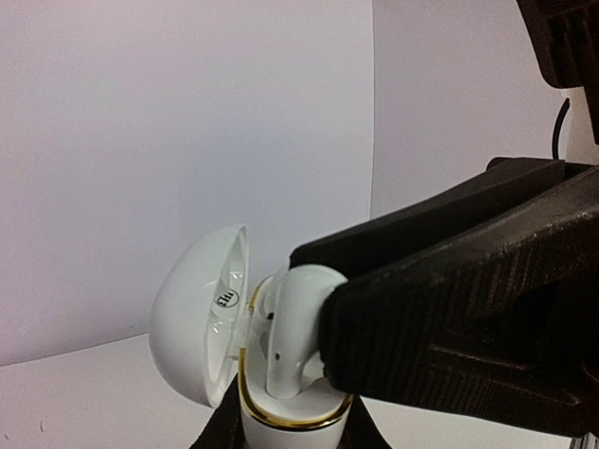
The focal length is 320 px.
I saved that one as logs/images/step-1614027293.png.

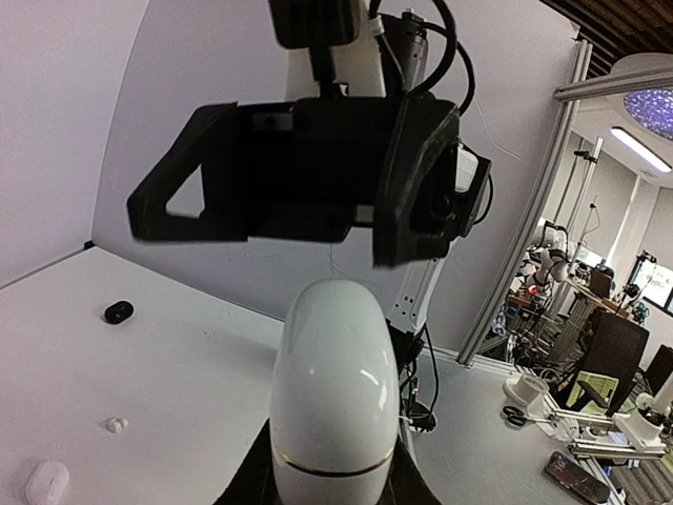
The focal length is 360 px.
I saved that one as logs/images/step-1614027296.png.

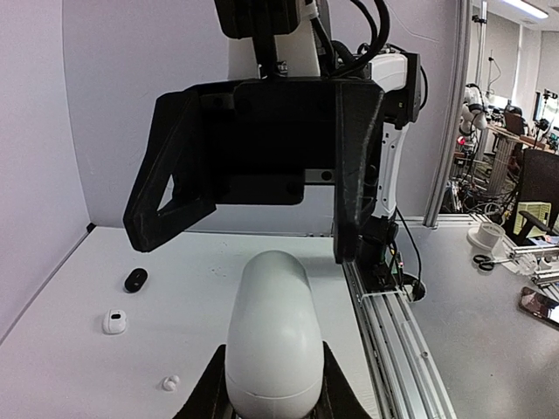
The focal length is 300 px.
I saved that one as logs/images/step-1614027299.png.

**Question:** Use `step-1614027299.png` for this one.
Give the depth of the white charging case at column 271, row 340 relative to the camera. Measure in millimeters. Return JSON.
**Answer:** {"result_mm": 61}

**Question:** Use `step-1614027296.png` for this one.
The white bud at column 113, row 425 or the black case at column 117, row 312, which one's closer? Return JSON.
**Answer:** {"result": "white bud"}

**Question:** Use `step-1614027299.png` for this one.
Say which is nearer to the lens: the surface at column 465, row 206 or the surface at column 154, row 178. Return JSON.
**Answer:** {"result": "surface at column 154, row 178"}

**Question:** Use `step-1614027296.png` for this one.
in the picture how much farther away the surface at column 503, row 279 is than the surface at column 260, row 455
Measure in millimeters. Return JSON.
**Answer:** {"result_mm": 724}

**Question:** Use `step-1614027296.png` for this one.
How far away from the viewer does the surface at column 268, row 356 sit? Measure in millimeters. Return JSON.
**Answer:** {"result_mm": 672}

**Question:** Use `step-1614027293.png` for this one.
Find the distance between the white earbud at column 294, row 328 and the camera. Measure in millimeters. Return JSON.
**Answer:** {"result_mm": 53}

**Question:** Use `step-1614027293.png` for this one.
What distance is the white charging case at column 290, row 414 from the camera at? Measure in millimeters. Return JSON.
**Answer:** {"result_mm": 57}

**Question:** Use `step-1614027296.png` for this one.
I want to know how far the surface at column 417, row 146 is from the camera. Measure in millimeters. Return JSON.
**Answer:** {"result_mm": 103}

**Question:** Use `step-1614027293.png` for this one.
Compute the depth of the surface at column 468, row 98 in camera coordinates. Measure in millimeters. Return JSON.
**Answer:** {"result_mm": 727}

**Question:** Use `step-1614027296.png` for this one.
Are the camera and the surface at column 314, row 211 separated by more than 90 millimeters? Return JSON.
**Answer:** {"result": true}

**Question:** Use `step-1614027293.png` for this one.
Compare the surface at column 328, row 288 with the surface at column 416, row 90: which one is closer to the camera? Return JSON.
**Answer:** {"result": "surface at column 328, row 288"}

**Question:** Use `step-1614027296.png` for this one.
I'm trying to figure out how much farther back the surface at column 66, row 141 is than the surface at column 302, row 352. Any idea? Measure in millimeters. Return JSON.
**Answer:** {"result_mm": 540}

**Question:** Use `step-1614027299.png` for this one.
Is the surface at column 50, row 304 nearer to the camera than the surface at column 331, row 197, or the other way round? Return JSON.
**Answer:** {"result": "surface at column 50, row 304"}

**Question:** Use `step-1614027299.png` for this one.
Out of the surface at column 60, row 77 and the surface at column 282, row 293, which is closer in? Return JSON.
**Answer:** {"result": "surface at column 282, row 293"}

